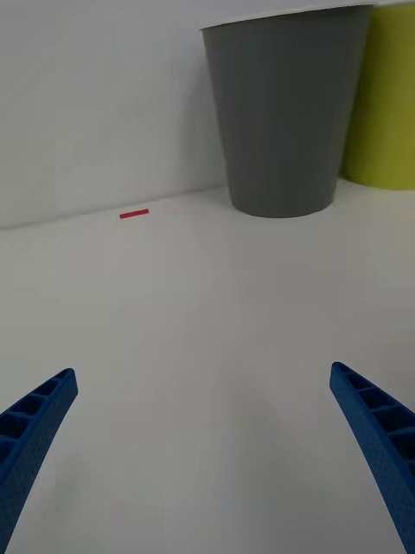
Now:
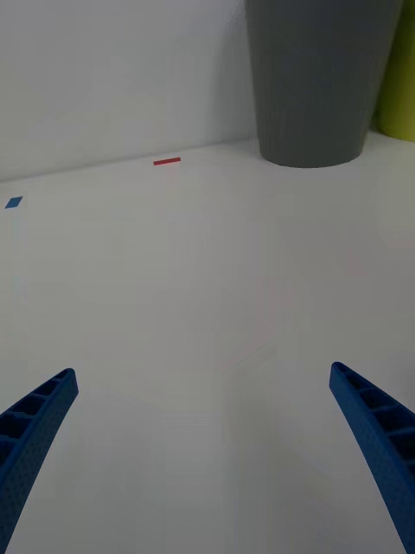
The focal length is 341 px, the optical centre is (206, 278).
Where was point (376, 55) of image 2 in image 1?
[341, 108]
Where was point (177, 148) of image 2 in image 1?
[144, 198]
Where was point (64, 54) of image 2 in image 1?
[21, 106]
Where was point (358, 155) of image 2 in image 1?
[330, 203]
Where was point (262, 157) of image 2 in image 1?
[233, 205]
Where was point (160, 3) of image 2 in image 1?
[122, 58]
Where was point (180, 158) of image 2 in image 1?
[148, 210]
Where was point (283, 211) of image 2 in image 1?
[259, 267]
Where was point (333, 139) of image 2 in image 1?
[304, 189]
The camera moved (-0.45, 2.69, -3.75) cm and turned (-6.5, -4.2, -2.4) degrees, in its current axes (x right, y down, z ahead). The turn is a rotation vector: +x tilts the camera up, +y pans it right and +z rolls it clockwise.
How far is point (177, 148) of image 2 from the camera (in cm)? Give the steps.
Match in image 1: (144, 198)
Lens distortion: small
Without the rotation = (144, 198) rotated by (6.5, 4.2, 2.4) degrees = (172, 155)
Shift in y = 155 - 148 = 7 px, too small to triangulate
Estimated depth ≈ 59.7 cm
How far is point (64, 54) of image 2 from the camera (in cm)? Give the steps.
Match in image 1: (21, 106)
Lens distortion: small
Without the rotation = (21, 106) rotated by (6.5, 4.2, 2.4) degrees = (49, 54)
Shift in x = 49 - 64 = -15 px
Pixels from centre = 49 - 206 = -157 px
Depth = (focal length * move right - pixels from centre * move ahead) / shift = (341 * (-0.45) - (-157) * (-3.75)) / (-15) = (-153.45 - 588.75) / (-15) = -742.2 / (-15) = 49.5 cm
